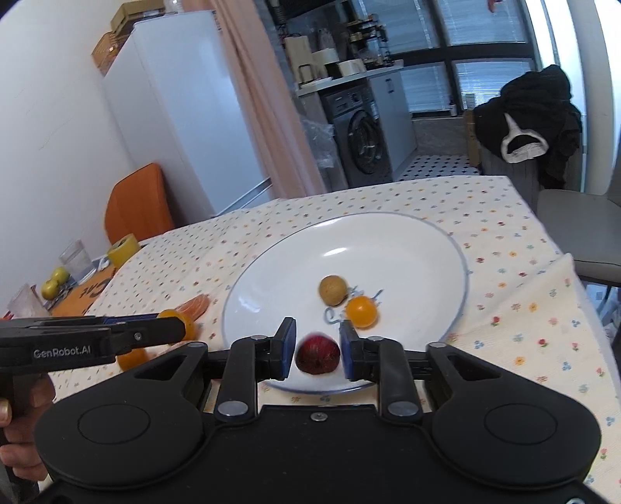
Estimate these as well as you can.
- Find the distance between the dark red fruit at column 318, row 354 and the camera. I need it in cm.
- Approximately 12.1 centimeters
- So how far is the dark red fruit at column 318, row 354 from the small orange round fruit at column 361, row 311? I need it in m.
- Approximately 0.101 meters
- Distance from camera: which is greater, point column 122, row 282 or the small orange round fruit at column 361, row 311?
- Point column 122, row 282
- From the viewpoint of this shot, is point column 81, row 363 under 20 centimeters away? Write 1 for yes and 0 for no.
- 1
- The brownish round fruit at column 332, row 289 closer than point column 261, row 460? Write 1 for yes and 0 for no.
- 0
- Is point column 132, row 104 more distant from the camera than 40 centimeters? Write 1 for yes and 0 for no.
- 1
